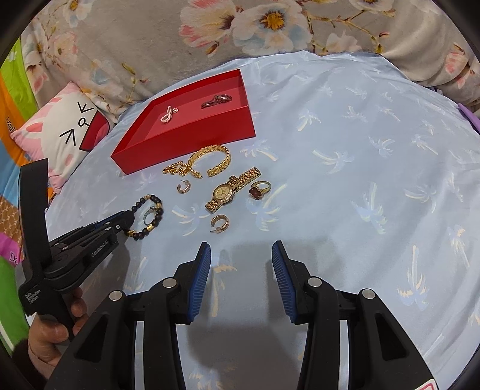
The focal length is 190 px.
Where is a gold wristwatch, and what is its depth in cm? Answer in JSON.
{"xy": [224, 193], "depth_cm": 19.4}
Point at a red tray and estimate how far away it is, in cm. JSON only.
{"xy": [150, 141], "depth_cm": 24.1}
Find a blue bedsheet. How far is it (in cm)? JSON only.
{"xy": [369, 160], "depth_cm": 17.7}
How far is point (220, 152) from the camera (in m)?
0.248
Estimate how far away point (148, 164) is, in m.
0.276
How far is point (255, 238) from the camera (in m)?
0.161
